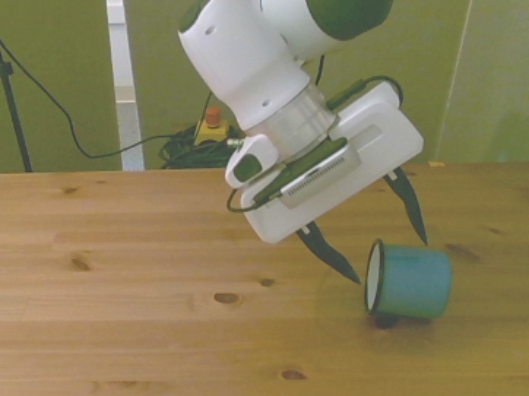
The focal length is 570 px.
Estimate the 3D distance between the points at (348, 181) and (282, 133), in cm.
9.4
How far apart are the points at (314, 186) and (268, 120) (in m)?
0.094
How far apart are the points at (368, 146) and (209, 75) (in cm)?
17.7
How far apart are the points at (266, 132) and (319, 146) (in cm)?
5.7
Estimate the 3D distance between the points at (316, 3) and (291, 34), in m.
0.045
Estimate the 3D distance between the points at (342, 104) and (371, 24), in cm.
8.1
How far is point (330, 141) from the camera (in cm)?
58.4
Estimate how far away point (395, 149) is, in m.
0.578
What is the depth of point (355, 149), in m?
0.584
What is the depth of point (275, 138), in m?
0.567
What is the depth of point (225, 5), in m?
0.535
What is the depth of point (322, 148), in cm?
57.9
